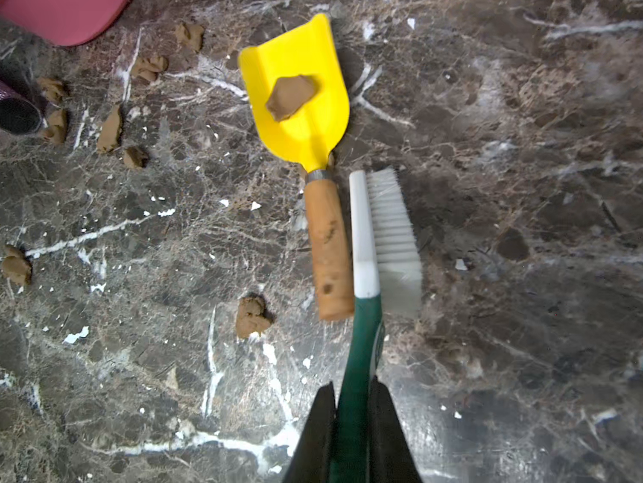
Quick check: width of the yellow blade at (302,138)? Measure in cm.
6.8
